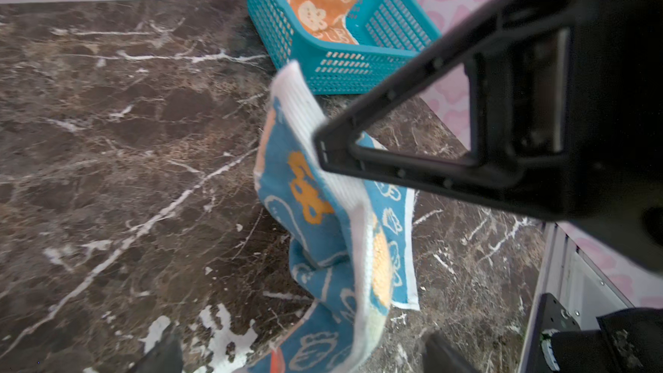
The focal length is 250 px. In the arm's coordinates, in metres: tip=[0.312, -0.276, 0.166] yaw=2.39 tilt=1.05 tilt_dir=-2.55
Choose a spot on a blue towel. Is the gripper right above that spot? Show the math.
Blue towel: pixel (345, 217)
Where the gripper would land: (229, 359)
Gap right in the picture ≈ 0.018 m
Gap up in the picture ≈ 0.048 m
Picture right, in the arm's axes = (cos(yaw), sin(yaw)) = (cos(2.39), sin(2.39)) = (-0.731, 0.683)
Picture up, in the arm's axes = (-sin(yaw), cos(yaw)) = (-0.683, -0.731)
Move = gap right × picture right + gap up × picture up = 0.018 × (-0.731, 0.683) + 0.048 × (-0.683, -0.731) = (-0.046, -0.023) m
New position = tip + move = (0.312, -0.276) + (-0.046, -0.023) = (0.266, -0.299) m
Length of the move = √((-0.046)² + (-0.023)²) = 0.051 m
Lined up (within 0.02 m)? 0.051 ≥ 0.02, so no
